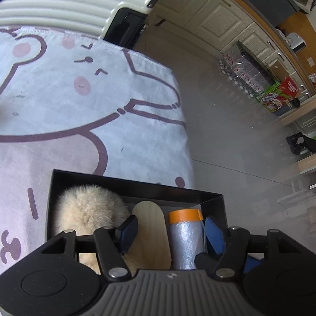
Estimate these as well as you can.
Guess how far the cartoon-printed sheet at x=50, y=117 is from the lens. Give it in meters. 0.218 m
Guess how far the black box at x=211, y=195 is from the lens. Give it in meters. 0.217 m
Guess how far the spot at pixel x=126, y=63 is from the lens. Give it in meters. 0.345 m
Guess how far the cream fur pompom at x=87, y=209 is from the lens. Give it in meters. 0.127 m
